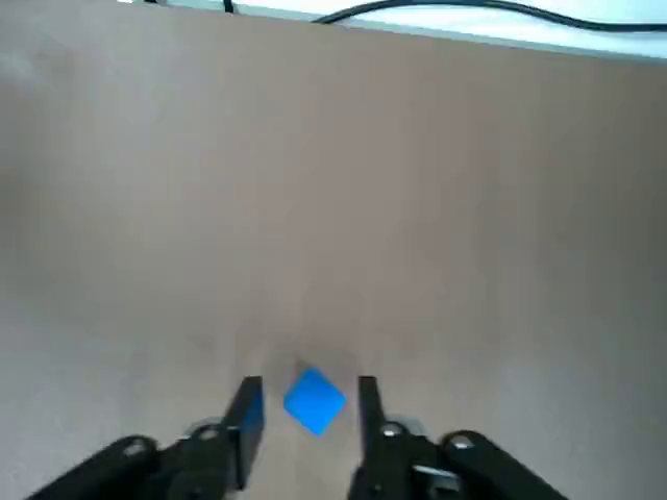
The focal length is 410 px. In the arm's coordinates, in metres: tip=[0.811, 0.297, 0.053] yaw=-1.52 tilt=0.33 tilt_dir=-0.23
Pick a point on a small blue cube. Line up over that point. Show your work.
Small blue cube: at (314, 400)
Going straight down, the gripper lands at: (309, 381)
Error right in the picture ≈ 0.003 m
Error up in the picture ≈ -0.008 m
Picture right, in the arm's axes = (cos(yaw), sin(yaw)) = (cos(-1.52), sin(-1.52)) = (0.051, -0.999)
Picture up, in the arm's axes = (-sin(yaw), cos(yaw)) = (0.999, 0.051)
Move = error right · picture right + error up · picture up = 0.003 · (0.051, -0.999) + (-0.008) · (0.999, 0.051) = (-0.008, -0.003) m
New position = tip + move = (0.811, 0.297) + (-0.008, -0.003) = (0.803, 0.294) m
Length of the move = √((-0.008)² + (-0.003)²) = 0.009 m
Lined up to begin with (within 0.02 m)? 0.009 < 0.02, so yes
